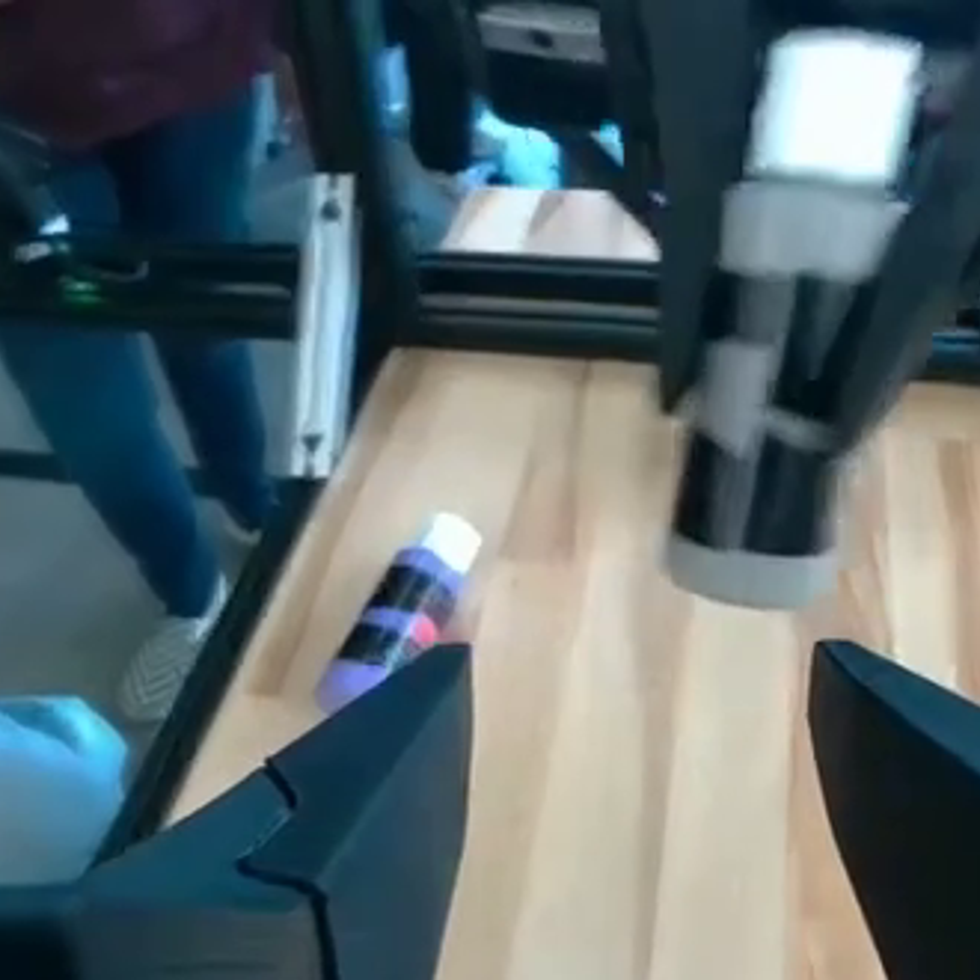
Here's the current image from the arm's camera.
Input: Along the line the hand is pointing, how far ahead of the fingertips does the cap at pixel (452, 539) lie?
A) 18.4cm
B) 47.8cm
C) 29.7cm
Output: C) 29.7cm
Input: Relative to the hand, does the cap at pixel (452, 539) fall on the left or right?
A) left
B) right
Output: A) left
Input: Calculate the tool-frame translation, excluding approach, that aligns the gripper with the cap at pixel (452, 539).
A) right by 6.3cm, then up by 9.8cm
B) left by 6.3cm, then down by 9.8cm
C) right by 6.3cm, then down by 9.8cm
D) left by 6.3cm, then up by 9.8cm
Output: B) left by 6.3cm, then down by 9.8cm
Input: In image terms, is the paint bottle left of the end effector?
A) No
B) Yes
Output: B) Yes
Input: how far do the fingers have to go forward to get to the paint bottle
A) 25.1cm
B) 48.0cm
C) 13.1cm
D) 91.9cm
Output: A) 25.1cm
